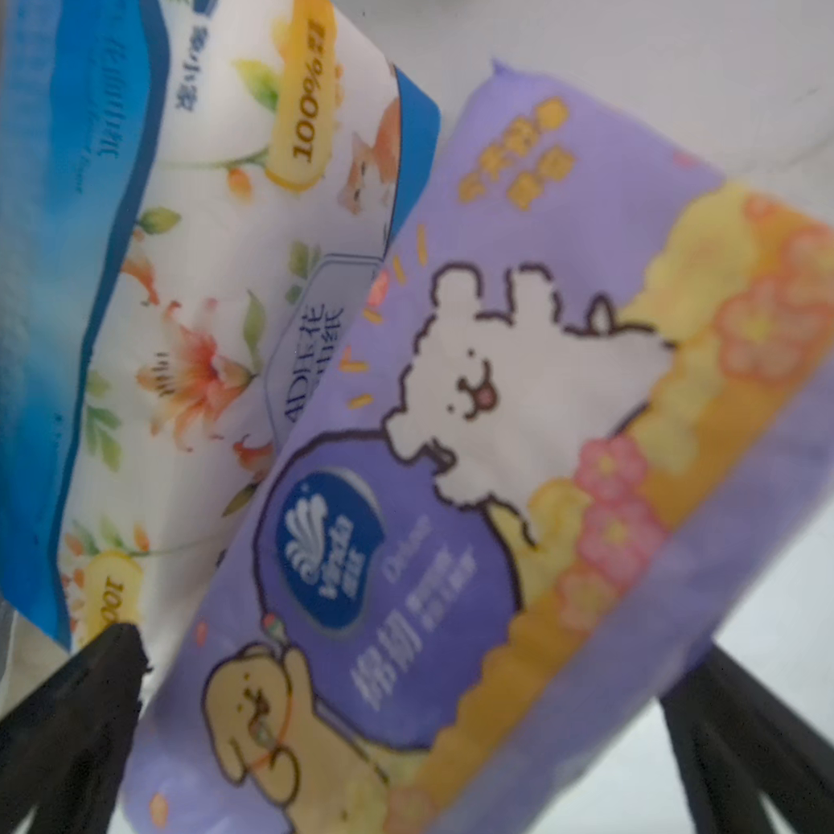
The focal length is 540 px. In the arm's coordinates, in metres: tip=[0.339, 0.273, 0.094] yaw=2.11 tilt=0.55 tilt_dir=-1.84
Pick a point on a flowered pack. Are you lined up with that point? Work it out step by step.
Flowered pack: pixel (215, 142)
Going straight down, the gripper lands at: (401, 660)
Gap right in the image ≈ -0.031 m
Gap up in the image ≈ 0.083 m
Image right, in the arm's axes = (cos(yaw), sin(yaw)) = (cos(2.11), sin(2.11)) = (-0.513, 0.858)
Image up, in the arm's axes = (-sin(yaw), cos(yaw)) = (-0.858, -0.513)
Move = gap right × image right + gap up × image up = -0.031 × (-0.513, 0.858) + 0.083 × (-0.858, -0.513) = (-0.055, -0.069) m
Goal = tip + move = (0.339, 0.273) + (-0.055, -0.069) = (0.284, 0.204) m
Length of the move = √((-0.055)² + (-0.069)²) = 0.088 m
Lined up (within 0.02 m)? 0.088 ≥ 0.02, so no
